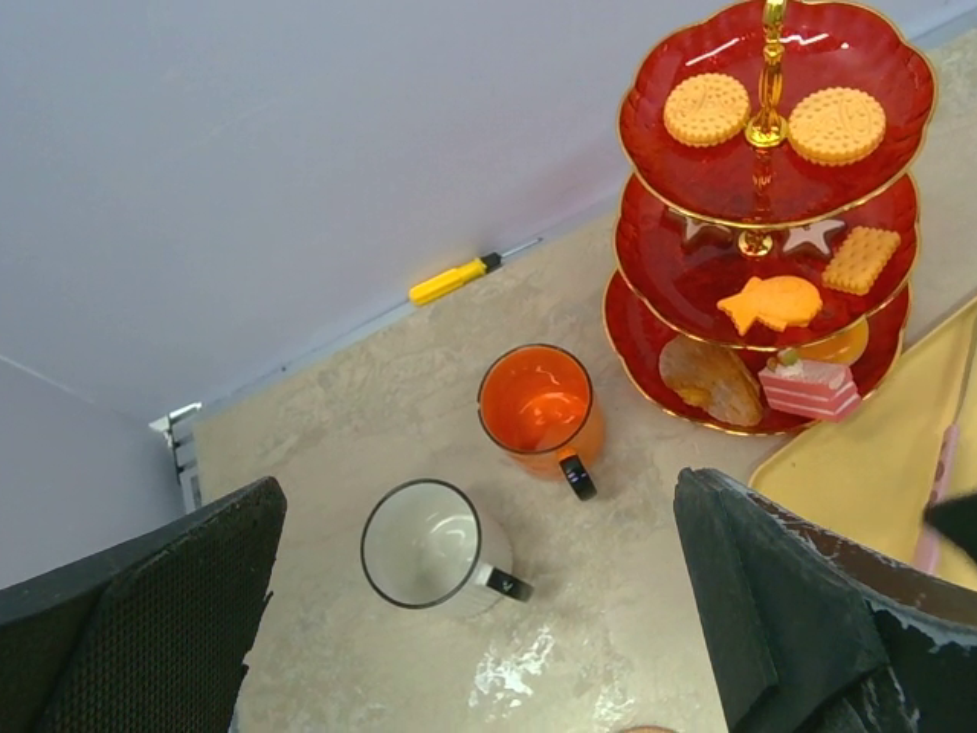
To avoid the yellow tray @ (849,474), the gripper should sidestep left.
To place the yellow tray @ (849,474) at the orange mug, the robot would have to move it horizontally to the left in the image.
